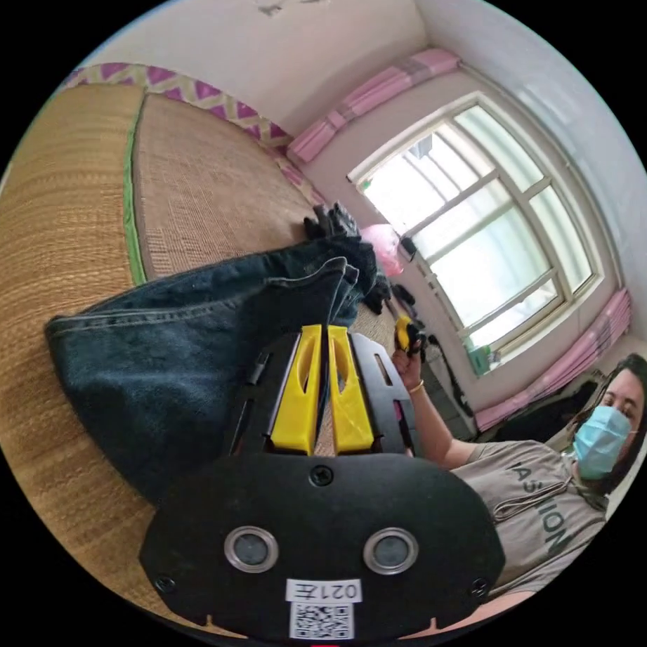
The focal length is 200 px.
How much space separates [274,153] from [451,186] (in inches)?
60.65

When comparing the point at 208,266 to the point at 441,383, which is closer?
the point at 208,266

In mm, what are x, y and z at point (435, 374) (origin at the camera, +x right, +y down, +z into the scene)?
(897, 413, 1412)

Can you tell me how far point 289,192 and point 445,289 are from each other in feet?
4.758

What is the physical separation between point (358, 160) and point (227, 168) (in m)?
1.422

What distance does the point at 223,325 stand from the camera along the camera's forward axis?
24.3 centimetres

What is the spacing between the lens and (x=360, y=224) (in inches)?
62.21

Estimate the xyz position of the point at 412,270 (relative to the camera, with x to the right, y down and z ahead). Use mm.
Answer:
(740, -438, 1513)

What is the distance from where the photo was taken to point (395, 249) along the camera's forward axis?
112.1 centimetres

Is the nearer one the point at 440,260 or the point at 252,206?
the point at 252,206

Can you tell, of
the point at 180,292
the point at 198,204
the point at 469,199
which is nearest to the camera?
the point at 180,292

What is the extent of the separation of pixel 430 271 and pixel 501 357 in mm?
1043

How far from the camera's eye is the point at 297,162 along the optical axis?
5.179ft

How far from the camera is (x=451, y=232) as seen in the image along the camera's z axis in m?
1.372

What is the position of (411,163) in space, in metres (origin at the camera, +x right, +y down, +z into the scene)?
(0.786, -1.446, 1.329)

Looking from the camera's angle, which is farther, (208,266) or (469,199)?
(469,199)

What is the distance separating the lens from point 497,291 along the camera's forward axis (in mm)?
1309

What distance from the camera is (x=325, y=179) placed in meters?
1.550

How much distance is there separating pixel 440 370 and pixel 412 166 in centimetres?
180.9

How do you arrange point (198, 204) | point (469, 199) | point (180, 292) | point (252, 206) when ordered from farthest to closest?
point (469, 199)
point (252, 206)
point (198, 204)
point (180, 292)

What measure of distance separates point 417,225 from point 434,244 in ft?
0.717

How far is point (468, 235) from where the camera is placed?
1310mm

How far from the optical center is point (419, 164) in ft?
4.284
